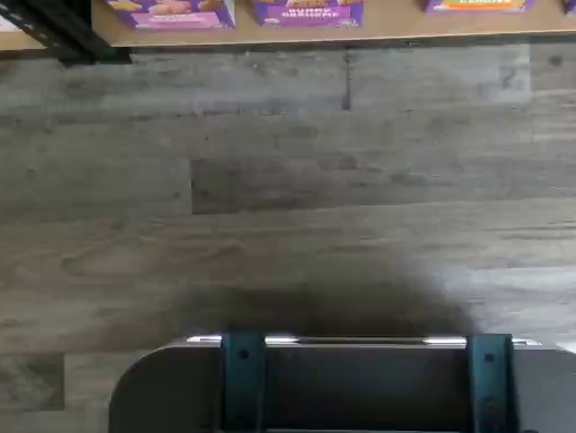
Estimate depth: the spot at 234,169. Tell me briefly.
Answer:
I'd estimate 998 mm.
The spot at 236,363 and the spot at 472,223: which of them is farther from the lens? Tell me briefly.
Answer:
The spot at 472,223 is farther.
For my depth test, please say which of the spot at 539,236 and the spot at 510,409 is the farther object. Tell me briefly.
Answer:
The spot at 539,236 is further.
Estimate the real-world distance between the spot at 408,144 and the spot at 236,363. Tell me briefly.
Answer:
Best guess: 482 mm.
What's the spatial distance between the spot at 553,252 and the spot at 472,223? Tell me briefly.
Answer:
~124 mm
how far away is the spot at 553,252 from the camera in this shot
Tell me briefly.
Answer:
960 mm.
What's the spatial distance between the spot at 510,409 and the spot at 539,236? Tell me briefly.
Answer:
It comes to 420 mm.
